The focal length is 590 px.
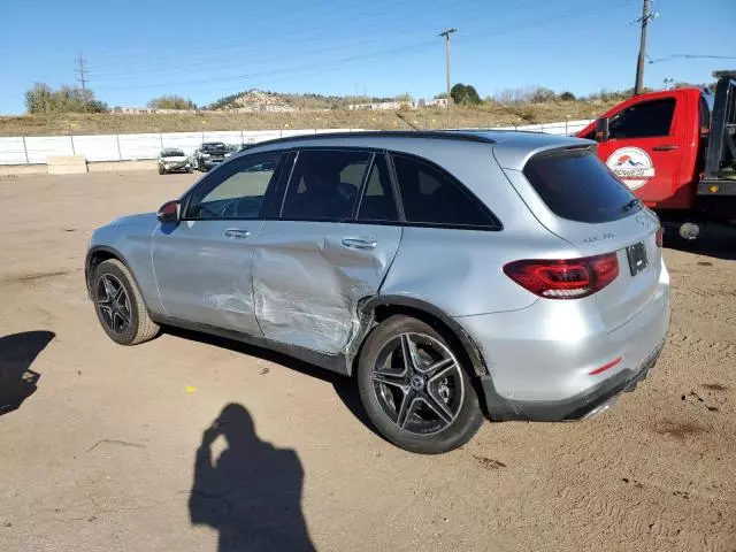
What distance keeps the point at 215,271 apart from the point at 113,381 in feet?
4.02

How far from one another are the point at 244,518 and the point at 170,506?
0.40 m

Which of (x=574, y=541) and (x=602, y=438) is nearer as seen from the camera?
(x=574, y=541)

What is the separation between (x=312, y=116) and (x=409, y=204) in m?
60.8

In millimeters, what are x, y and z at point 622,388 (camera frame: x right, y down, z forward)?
(1300, 572, 3006)

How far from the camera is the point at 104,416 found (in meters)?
3.90

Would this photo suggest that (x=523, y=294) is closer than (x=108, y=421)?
Yes

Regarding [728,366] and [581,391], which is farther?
[728,366]

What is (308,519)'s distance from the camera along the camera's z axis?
2816 millimetres

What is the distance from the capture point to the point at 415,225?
3232 millimetres

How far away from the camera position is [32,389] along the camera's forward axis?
4.35 metres

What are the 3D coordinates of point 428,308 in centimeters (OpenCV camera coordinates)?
(31, 17, 302)

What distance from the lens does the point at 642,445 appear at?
333cm

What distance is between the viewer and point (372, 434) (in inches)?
141

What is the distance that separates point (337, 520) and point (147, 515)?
0.93 meters

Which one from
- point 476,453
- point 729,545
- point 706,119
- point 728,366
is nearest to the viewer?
point 729,545

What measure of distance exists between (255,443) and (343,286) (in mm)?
1076

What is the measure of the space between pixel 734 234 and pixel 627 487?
8114 millimetres

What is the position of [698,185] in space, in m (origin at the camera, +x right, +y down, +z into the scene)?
(4.14, -1.13, 7.38)

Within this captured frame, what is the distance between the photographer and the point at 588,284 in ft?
9.09

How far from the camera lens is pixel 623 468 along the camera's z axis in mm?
3125

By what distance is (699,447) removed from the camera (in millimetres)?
3285

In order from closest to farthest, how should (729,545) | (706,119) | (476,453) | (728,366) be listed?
1. (729,545)
2. (476,453)
3. (728,366)
4. (706,119)
